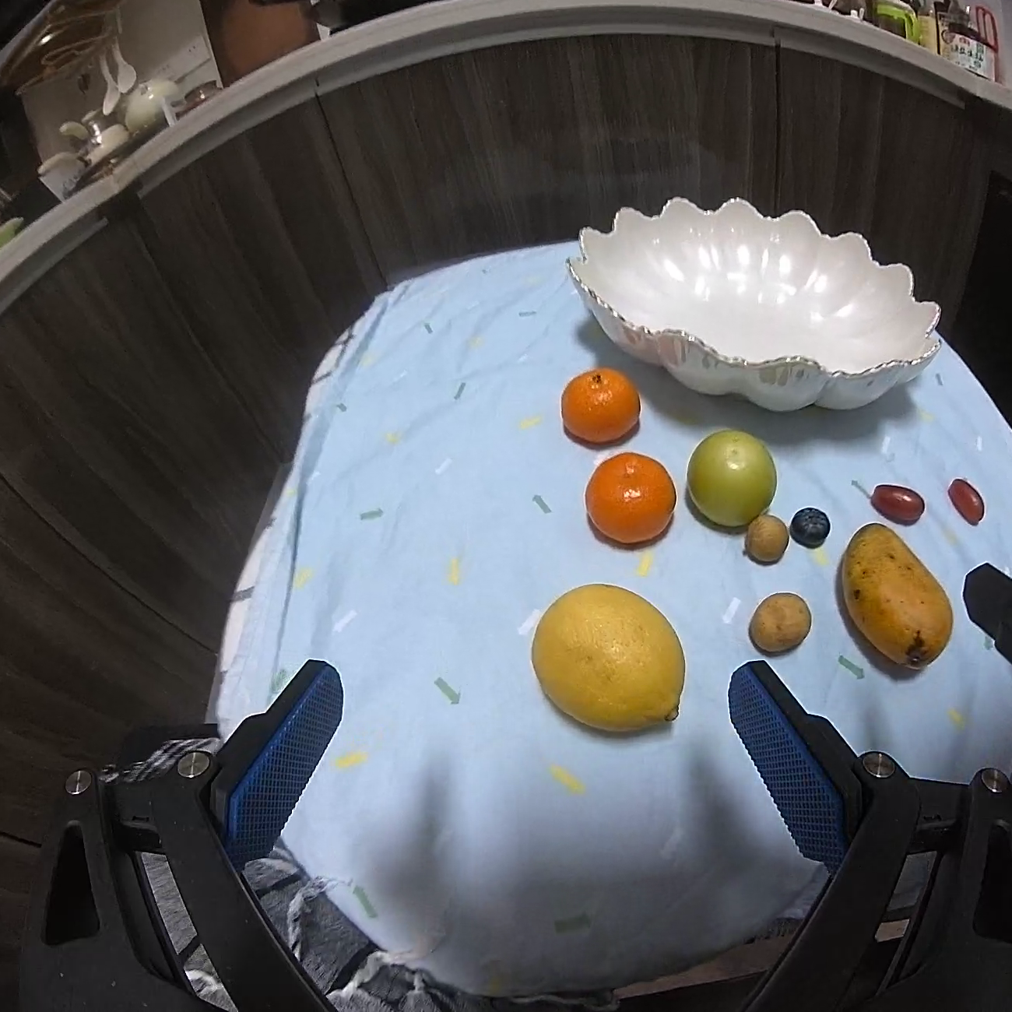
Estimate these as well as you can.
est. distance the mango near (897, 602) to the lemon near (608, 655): 13.5 centimeters
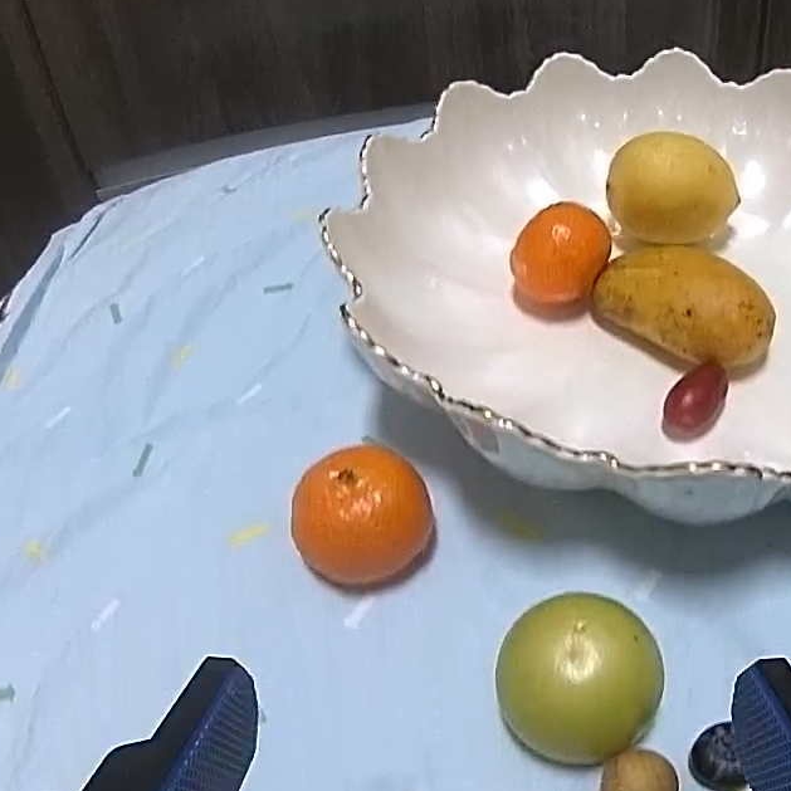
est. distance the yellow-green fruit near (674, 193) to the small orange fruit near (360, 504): 19.6 centimeters
